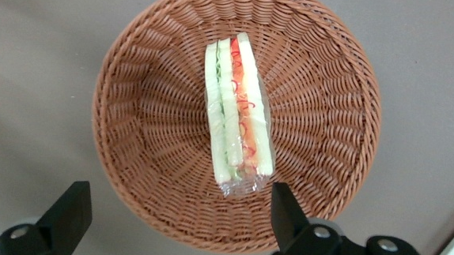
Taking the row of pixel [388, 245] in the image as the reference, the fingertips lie above it.
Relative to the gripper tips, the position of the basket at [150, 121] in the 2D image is higher.
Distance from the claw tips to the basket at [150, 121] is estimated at 20.6 cm.
